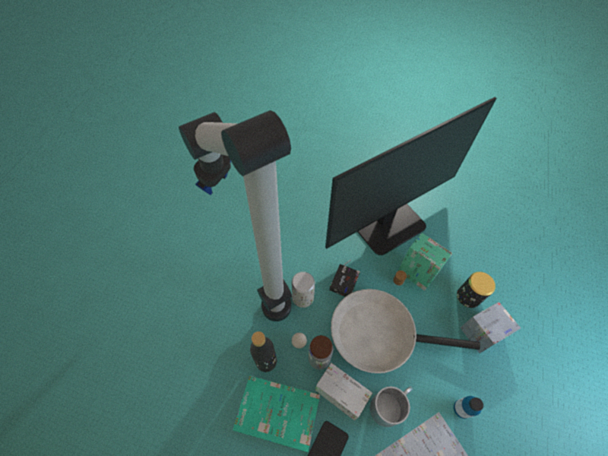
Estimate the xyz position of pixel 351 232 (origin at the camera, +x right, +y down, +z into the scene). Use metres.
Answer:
(0.147, 0.015, 1.156)

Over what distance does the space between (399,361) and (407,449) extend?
210 millimetres

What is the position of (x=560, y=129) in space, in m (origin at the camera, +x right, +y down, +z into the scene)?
(1.065, -0.409, 1.554)

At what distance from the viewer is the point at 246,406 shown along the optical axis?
0.973m

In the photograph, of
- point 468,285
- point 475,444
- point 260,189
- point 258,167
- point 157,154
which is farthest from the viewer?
point 157,154

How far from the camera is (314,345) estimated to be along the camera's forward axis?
37.36 inches

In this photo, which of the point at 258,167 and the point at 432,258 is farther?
the point at 432,258

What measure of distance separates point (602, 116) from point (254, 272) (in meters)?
1.607

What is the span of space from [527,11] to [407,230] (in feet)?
5.446

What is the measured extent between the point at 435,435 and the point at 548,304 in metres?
0.543

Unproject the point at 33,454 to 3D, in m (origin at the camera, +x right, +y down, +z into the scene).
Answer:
(-0.675, 0.565, 0.935)

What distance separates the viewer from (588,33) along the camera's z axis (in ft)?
6.334

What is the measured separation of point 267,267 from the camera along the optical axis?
83.0cm

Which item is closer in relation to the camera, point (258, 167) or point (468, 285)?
point (258, 167)

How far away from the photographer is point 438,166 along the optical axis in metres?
1.146

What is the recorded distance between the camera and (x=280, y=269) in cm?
87.4

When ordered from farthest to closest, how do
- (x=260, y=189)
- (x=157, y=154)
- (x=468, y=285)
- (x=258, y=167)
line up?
(x=157, y=154) > (x=468, y=285) > (x=260, y=189) > (x=258, y=167)

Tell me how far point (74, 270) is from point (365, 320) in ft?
3.071

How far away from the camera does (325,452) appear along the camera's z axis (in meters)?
0.932

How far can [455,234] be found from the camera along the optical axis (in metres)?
1.281

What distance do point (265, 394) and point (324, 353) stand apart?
0.205m

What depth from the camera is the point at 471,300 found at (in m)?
1.098
